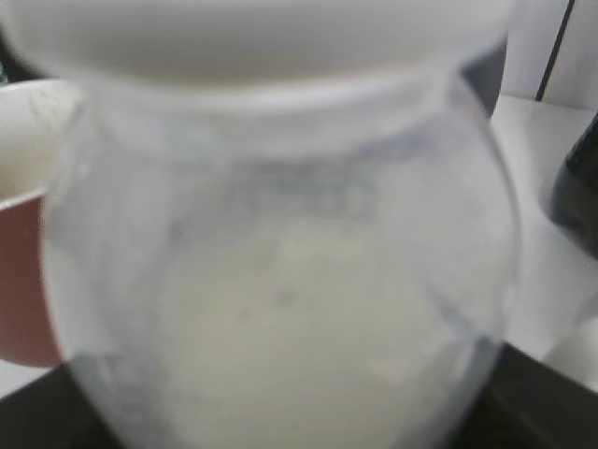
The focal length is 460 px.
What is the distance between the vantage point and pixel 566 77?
0.303 m

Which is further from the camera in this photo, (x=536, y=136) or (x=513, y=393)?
(x=536, y=136)

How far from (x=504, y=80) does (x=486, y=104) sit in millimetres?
82

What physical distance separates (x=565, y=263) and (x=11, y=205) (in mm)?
218

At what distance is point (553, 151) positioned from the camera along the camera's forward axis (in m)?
0.273

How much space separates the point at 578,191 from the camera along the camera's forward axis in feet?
0.667

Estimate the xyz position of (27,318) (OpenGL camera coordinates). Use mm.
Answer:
(-88, -35, -148)

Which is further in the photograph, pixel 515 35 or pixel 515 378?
pixel 515 35

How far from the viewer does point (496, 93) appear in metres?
0.257

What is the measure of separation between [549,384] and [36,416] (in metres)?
0.074

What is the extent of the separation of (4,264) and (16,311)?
0.020 metres

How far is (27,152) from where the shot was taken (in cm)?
19.1

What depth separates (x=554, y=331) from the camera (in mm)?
183

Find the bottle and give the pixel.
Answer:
(279,281)

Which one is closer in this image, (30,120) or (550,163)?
(30,120)

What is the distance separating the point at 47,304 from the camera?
5.81 inches

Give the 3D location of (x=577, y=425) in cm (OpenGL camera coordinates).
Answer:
(3.6, -2.9, -6.1)

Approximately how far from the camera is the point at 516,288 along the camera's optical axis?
20.1 centimetres
